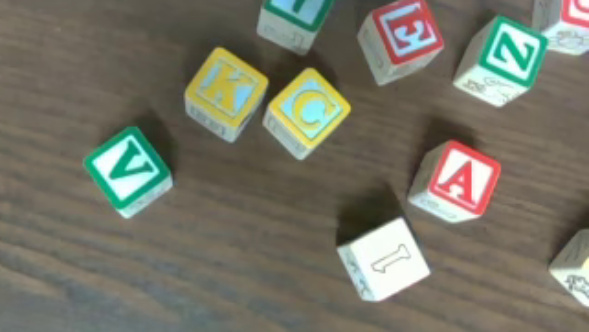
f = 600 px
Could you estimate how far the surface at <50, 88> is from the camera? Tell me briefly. The depth is 30.2 cm.
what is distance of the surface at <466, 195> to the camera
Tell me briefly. The camera is 29.2 cm from the surface at <466, 195>.
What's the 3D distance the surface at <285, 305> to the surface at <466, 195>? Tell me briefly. I'd say 10.3 cm.
